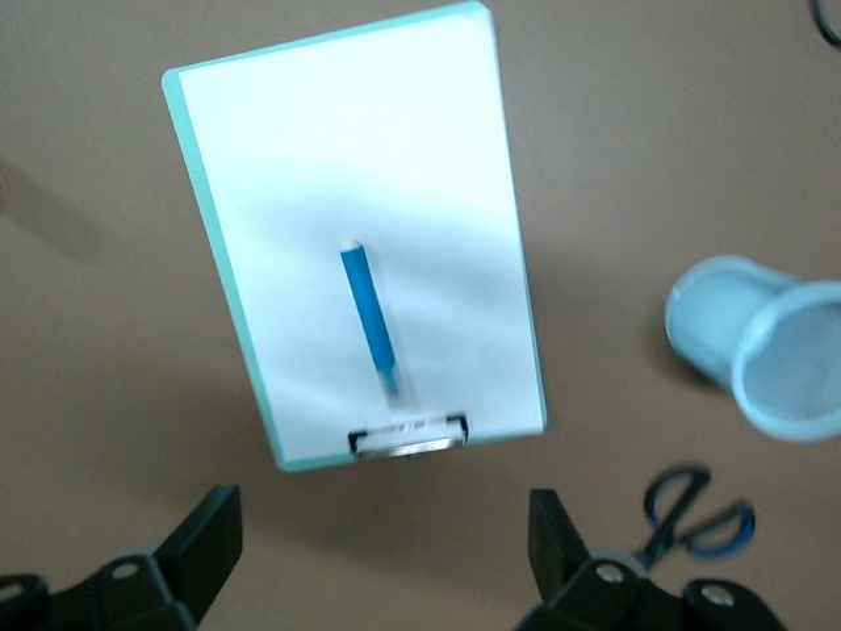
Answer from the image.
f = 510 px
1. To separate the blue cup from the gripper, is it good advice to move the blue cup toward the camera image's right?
Yes.
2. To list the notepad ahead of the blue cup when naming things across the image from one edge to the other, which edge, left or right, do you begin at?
Left.
